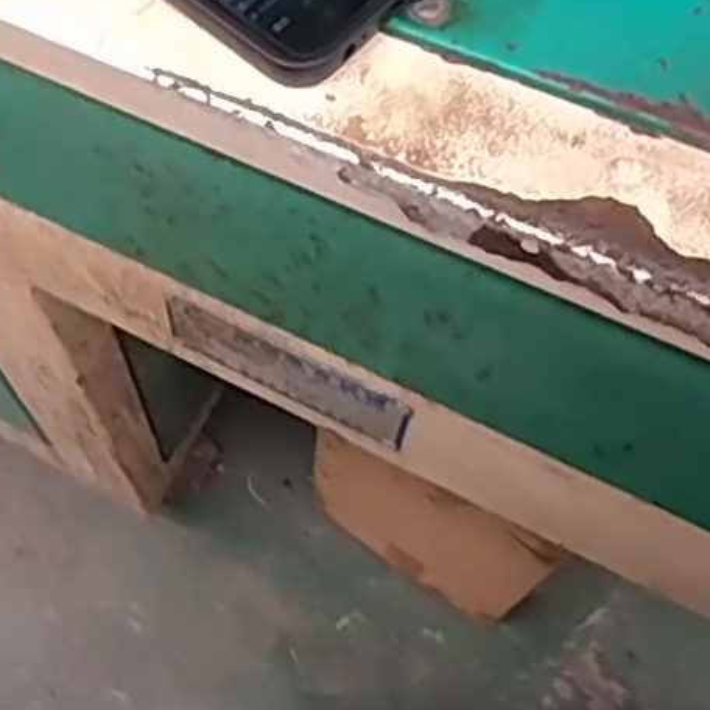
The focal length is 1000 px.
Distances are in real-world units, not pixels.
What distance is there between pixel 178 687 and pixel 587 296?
0.905m

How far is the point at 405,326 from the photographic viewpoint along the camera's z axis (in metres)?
0.393

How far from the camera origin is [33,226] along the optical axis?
478 millimetres

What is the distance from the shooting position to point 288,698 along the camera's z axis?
1100mm

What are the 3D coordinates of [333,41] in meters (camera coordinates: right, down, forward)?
(-0.007, -0.099, 0.314)

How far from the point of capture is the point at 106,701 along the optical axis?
1.080 m

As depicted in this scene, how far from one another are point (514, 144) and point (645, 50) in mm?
54

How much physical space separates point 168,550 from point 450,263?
0.877 meters

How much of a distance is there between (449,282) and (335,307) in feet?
0.216

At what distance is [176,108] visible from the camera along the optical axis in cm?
32.8

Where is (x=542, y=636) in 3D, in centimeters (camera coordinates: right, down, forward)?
(19.7, 30.5, 114.3)

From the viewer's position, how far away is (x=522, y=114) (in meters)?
0.320

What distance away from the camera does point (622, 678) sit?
1140mm

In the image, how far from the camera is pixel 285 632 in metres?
1.121

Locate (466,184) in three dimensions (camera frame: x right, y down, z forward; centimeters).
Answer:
(3.2, -5.2, 30.9)

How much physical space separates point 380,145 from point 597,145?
0.066 metres

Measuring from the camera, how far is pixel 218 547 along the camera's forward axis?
1.157 metres
